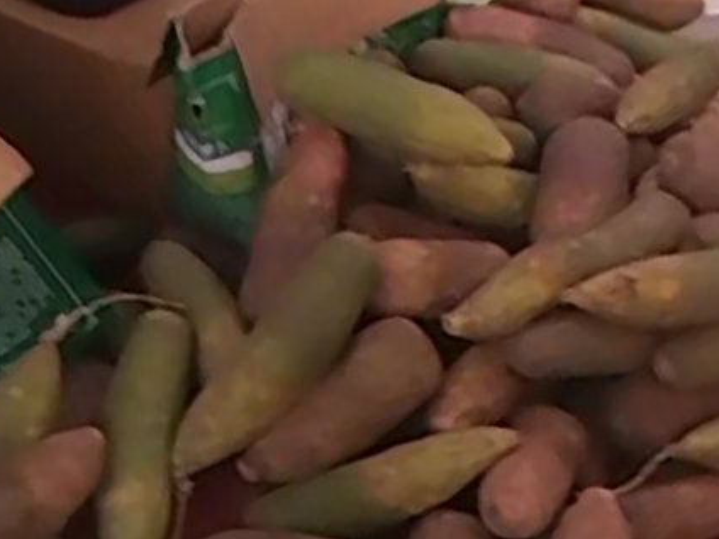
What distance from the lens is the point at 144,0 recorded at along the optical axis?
3.969ft

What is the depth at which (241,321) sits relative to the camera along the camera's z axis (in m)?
0.90

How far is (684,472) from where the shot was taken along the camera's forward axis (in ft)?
2.77

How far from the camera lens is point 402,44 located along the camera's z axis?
1232mm

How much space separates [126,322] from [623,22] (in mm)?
691

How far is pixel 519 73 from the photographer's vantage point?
110.0 cm

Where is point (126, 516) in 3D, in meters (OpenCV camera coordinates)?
(-0.169, 0.179, 0.794)

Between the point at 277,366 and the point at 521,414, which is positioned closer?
the point at 277,366

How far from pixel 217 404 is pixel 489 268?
239 mm

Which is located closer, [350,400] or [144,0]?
[350,400]

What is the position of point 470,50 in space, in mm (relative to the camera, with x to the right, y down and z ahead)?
(108, -214, 1129)

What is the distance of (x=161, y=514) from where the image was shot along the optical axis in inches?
31.75

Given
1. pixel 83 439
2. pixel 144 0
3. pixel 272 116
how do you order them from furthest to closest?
pixel 144 0
pixel 272 116
pixel 83 439

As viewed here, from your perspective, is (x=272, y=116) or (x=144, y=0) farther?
(x=144, y=0)

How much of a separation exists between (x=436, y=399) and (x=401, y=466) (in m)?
0.07

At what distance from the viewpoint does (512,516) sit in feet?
2.55

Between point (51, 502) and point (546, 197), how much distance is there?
18.74 inches

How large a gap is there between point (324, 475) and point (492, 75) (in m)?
0.45

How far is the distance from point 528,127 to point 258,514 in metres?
0.43

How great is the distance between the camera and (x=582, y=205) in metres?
0.94

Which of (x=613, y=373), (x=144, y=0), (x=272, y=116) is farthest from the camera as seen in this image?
(x=144, y=0)

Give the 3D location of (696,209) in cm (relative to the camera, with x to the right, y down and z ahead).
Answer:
(27.0, -4.7, 92.9)

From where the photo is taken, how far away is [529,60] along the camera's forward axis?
43.91 inches
